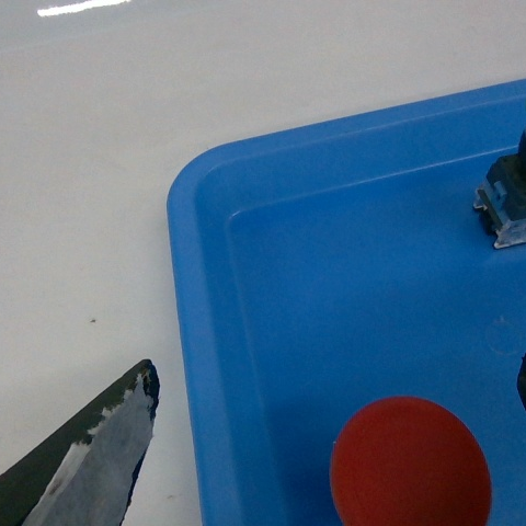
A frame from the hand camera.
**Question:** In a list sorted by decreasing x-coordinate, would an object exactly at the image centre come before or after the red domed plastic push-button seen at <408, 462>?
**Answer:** After

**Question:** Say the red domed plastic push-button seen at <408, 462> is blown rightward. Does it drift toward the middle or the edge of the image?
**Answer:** The edge

